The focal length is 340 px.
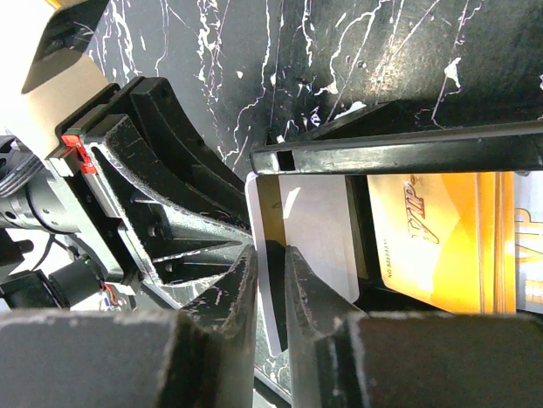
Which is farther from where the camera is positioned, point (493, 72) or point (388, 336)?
point (493, 72)

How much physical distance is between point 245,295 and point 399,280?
11.6cm

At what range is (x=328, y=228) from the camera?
0.523 ft

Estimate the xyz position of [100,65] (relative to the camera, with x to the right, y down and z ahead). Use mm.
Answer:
(-157, -127, 316)

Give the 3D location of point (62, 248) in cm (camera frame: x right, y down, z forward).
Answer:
(-37.2, 7.9, 60.8)

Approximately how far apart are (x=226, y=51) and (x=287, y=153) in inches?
5.15

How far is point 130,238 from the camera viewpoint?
17.1 centimetres

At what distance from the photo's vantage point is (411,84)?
0.502 feet

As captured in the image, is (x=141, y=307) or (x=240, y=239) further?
(x=141, y=307)

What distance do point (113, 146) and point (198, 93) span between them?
12.0cm

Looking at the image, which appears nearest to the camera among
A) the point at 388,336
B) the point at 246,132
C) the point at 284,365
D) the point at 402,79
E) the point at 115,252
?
the point at 388,336

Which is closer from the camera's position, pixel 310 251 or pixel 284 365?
pixel 310 251

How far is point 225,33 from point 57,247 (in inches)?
21.96

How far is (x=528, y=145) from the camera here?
2.93 inches

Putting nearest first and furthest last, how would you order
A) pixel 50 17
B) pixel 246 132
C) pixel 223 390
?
1. pixel 223 390
2. pixel 50 17
3. pixel 246 132

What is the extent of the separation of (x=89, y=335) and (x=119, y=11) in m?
0.302

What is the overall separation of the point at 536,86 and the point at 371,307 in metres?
0.126

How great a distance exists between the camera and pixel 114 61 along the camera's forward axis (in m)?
0.299

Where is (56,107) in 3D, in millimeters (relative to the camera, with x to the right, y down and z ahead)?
(-89, -40, 143)

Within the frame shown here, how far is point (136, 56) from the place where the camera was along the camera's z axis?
0.905 ft

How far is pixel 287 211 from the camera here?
0.140 metres

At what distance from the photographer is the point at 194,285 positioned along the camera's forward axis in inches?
14.68

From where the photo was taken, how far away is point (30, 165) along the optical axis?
0.169 metres
